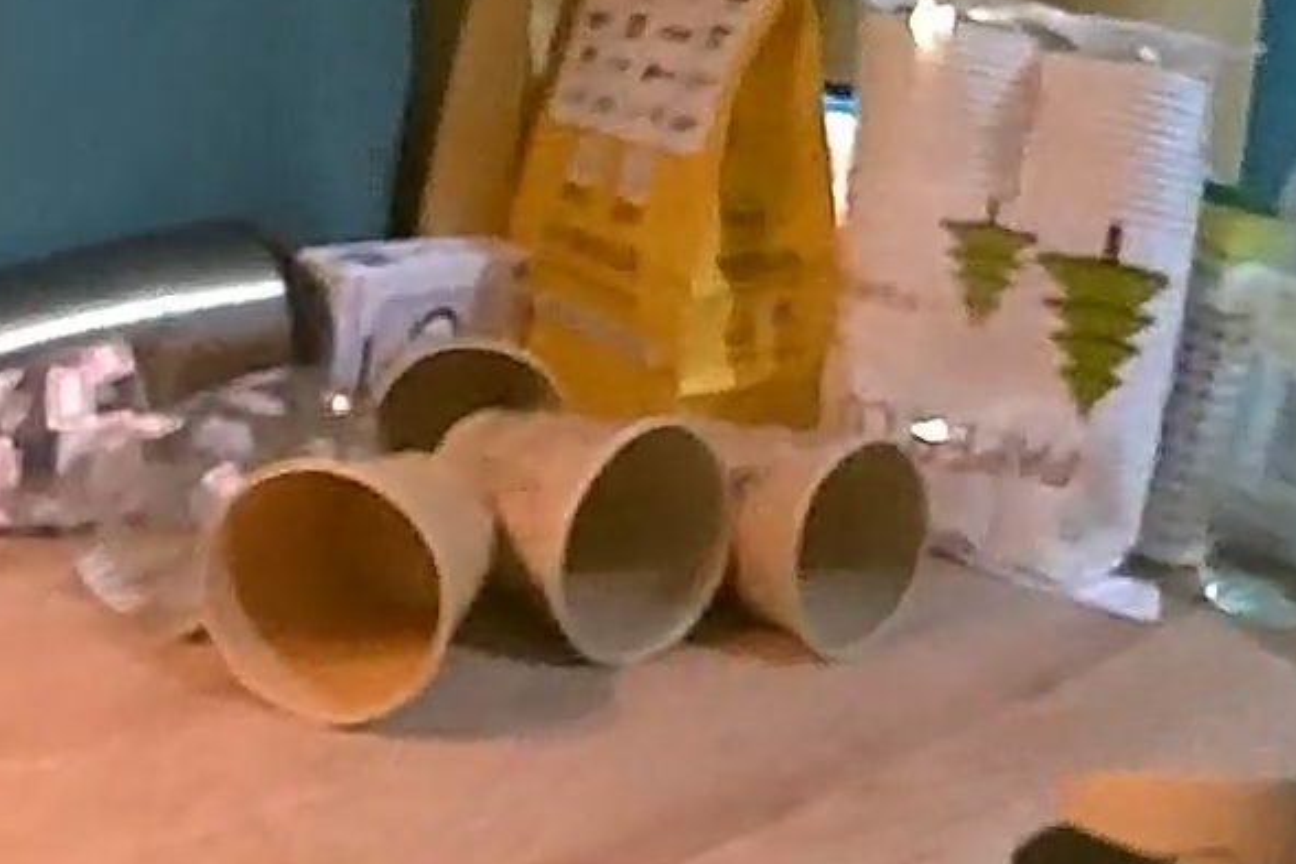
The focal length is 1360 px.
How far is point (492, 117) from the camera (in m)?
0.59
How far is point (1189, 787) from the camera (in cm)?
18.9
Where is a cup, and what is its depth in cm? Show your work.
Pixel: (344, 580)
Edge pixels: (221, 511), (453, 635)
Size in pixels = √((453 - 221)² + (635 - 511)²) = 263 px
True size ≈ 7.2 cm
Distance from the camera = focal length · true size / size in pixels = 1360 · 7.2 / 263 = 37.2 cm
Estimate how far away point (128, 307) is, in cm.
48.1
